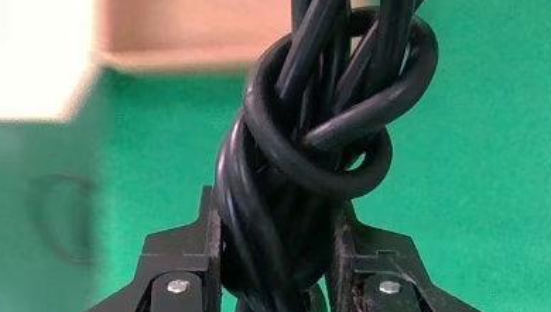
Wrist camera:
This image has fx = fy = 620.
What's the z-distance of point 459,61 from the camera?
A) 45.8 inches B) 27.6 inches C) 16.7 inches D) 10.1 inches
C
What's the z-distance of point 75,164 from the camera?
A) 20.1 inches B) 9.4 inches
A
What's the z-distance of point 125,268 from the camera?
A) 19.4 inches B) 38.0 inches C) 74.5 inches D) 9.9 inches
A
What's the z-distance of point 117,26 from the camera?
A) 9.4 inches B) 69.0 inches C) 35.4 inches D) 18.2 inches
D
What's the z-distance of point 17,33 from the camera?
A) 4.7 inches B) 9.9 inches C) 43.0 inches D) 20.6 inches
D
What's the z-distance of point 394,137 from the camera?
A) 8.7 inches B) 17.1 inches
B
